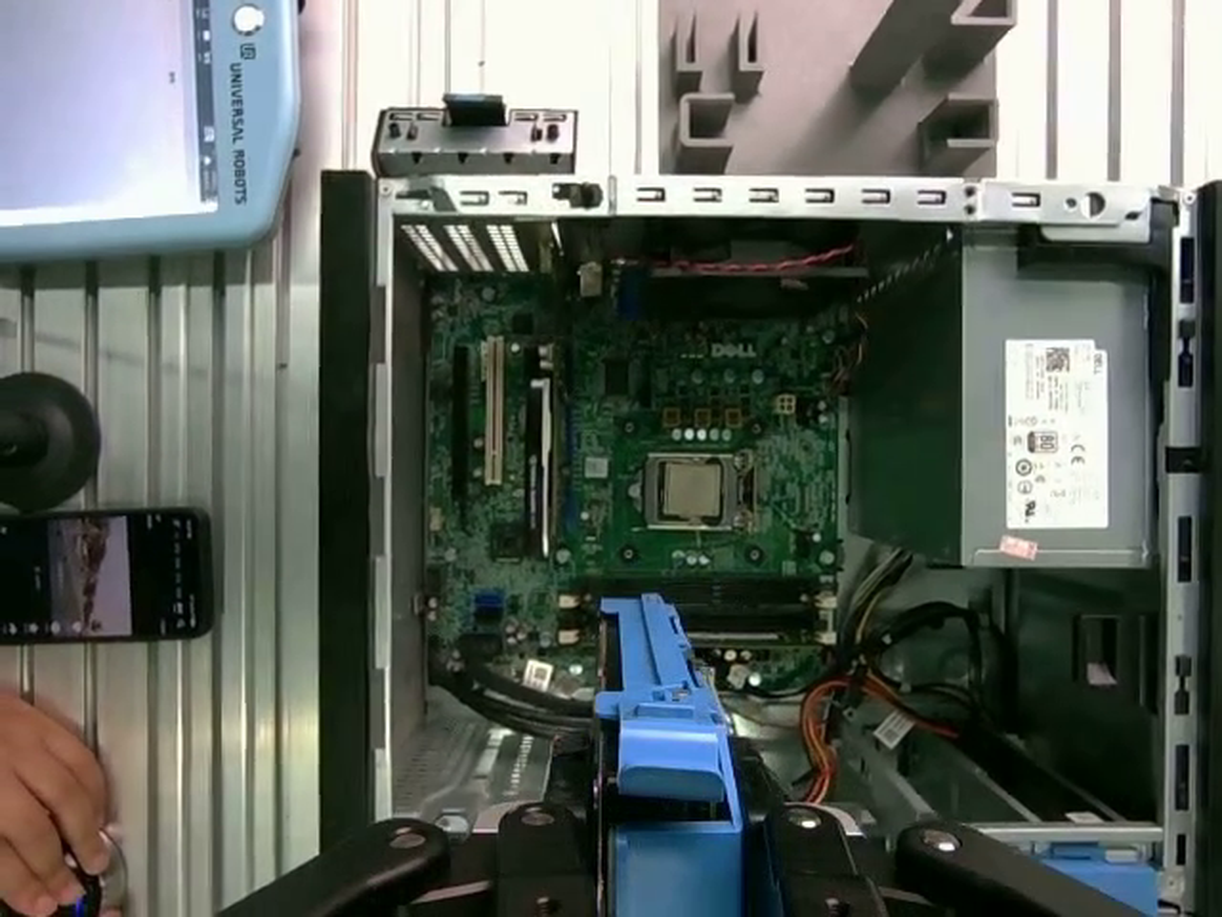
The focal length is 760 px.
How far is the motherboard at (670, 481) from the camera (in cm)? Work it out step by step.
Real size ≈ 24.0 cm
Endpoints: (431, 477), (838, 484)
Size in the image = √((838 - 431)² + (484 - 477)²) = 407 px
Depth = focal length · real size / size in the image = 760 · 24.0 / 407 = 44.8 cm
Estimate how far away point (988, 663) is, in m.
0.45
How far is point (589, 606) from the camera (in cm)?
43.8
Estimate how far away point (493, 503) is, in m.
0.45
